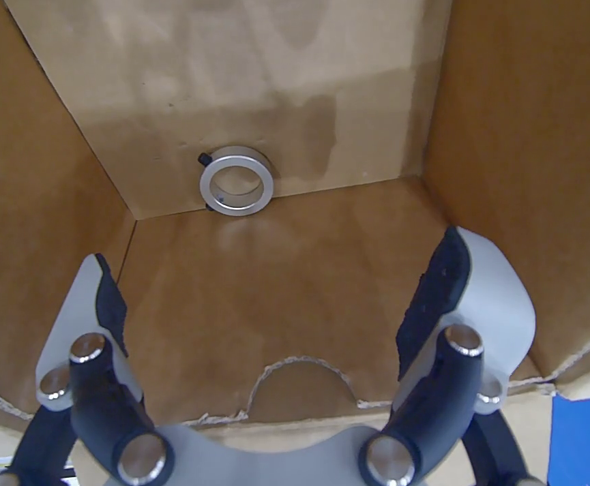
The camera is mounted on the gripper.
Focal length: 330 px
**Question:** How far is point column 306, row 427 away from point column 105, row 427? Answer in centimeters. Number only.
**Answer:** 10.9

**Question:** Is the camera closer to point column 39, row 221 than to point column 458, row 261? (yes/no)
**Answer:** no

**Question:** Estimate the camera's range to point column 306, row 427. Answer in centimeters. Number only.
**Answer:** 15.1

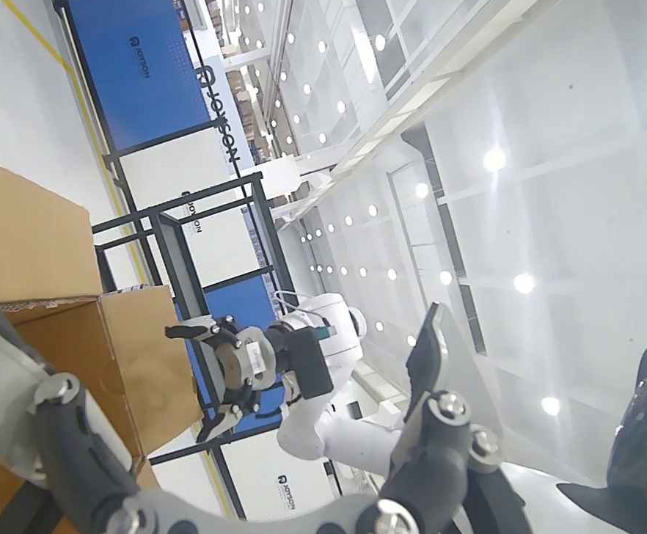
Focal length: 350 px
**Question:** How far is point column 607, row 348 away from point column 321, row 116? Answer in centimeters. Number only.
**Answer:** 544.2

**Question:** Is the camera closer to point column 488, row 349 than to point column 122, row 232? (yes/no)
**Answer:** no

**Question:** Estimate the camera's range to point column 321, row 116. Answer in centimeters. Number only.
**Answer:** 666.0

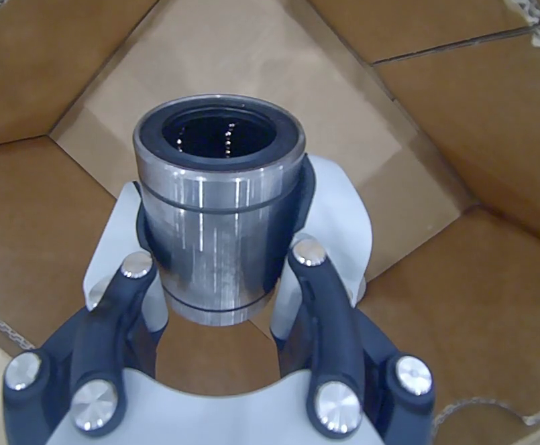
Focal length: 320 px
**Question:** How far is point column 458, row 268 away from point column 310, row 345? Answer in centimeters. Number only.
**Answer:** 21.7

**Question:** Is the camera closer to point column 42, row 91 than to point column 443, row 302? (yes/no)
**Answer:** yes

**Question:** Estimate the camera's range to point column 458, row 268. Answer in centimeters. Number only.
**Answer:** 25.2

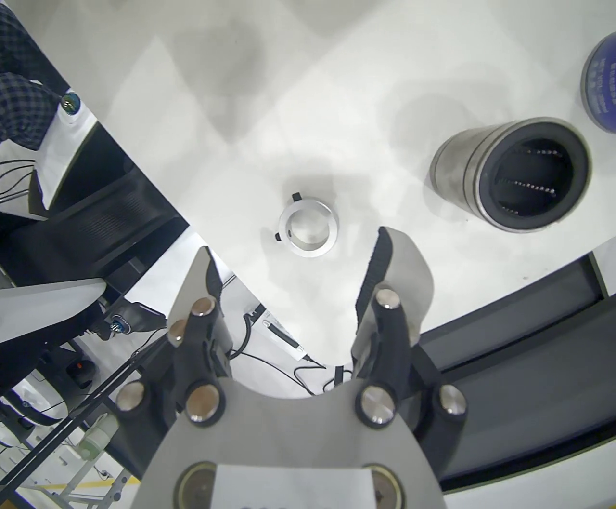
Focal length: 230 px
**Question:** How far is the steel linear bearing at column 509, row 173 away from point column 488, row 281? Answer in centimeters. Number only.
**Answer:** 10.7

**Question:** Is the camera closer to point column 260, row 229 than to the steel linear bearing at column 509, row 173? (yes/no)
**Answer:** no

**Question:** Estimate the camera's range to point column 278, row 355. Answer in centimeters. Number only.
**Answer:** 108.7

